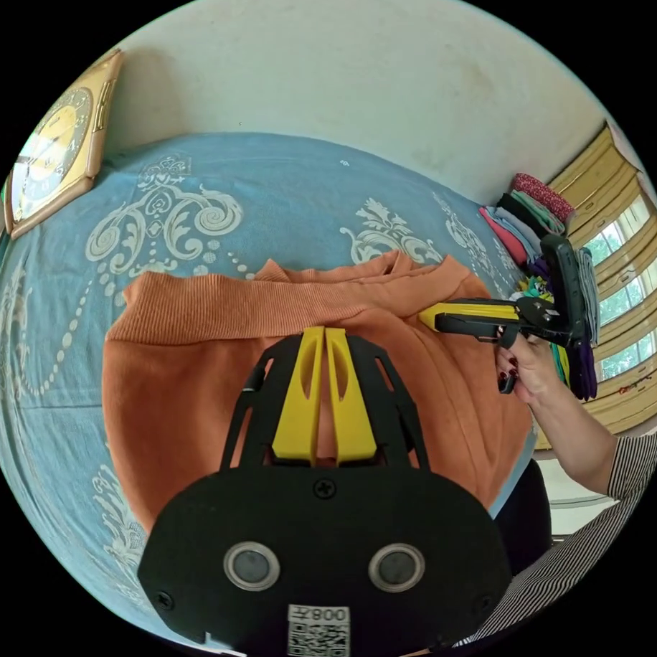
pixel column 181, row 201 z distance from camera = 23 cm.
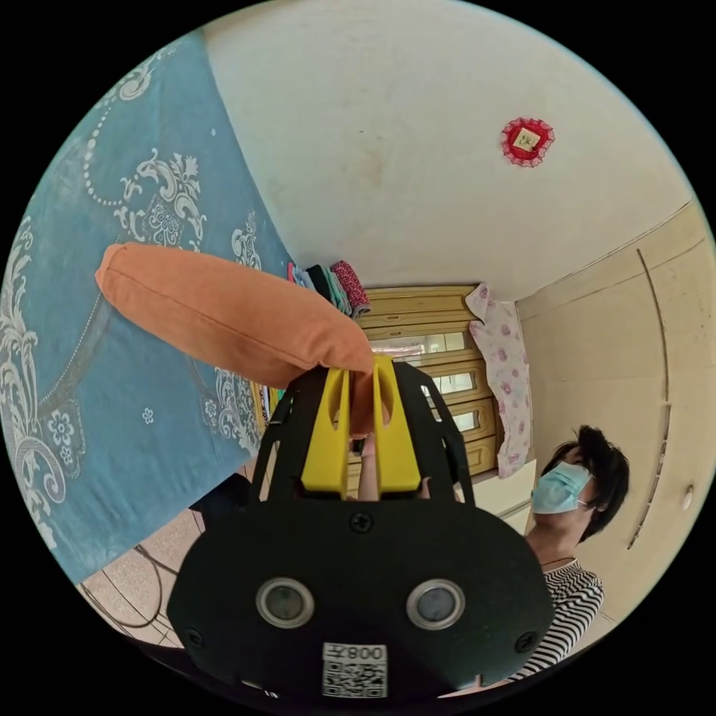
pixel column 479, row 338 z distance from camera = 189 cm.
